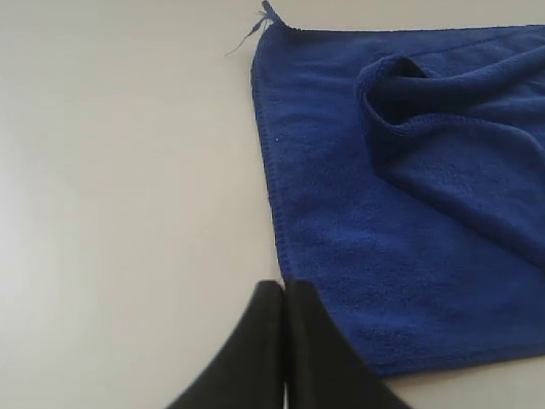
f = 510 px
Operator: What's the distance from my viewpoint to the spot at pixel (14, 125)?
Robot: ~34 centimeters
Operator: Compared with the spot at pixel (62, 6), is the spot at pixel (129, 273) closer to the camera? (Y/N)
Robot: Y
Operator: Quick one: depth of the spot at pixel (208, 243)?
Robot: ~28 centimeters
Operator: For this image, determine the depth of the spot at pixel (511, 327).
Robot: ~26 centimeters
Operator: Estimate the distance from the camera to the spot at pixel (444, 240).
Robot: ~29 centimeters
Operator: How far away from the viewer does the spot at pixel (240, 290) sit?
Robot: ~27 centimeters
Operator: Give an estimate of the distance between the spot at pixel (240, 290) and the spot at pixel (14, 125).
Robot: ~20 centimeters
